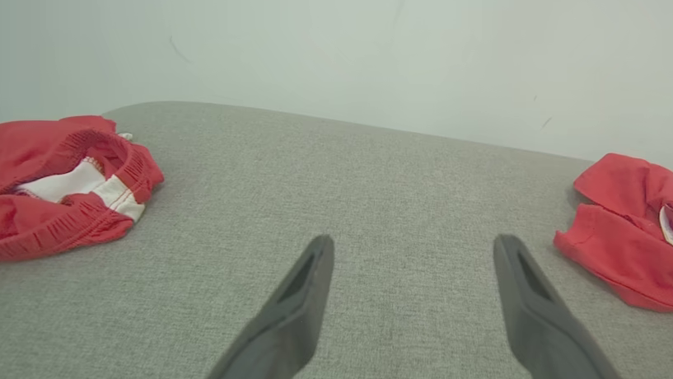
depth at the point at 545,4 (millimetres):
571
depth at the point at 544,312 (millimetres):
73
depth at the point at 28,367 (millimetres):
205
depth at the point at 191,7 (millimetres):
645
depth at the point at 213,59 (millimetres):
672
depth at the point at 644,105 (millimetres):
605
